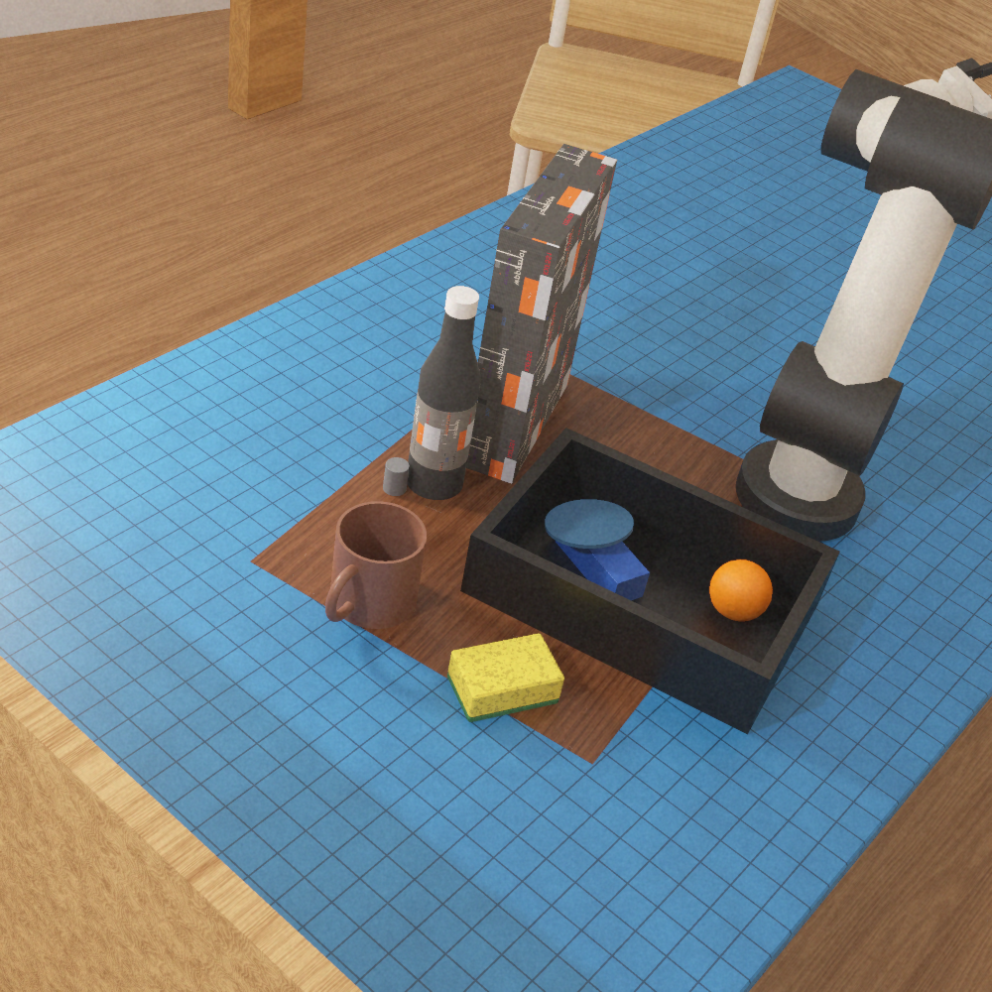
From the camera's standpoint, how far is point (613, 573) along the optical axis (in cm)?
135.8

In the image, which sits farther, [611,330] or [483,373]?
[611,330]

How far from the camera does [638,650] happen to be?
128.9 cm

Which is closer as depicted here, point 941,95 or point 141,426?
point 141,426

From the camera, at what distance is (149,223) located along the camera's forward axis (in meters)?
2.95

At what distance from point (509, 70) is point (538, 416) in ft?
8.10

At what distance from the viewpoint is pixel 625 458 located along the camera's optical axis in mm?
1430

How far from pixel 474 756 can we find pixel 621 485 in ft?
1.17

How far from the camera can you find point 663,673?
50.76 inches

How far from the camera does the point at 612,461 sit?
143.1cm

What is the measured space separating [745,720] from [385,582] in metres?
0.34

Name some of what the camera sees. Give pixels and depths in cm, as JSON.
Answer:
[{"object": "coaster", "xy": [588, 524], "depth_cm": 138.5}, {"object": "cylinder", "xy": [396, 476], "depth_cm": 143.3}]

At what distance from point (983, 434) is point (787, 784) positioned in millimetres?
636

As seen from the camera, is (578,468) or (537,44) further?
(537,44)

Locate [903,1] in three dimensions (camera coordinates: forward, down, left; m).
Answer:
(3.951, -1.374, -1.132)

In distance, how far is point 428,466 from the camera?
1.43 meters

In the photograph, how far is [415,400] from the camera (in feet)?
5.17

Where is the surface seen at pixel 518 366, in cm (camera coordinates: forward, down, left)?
(139.8, -12.7, -2.2)
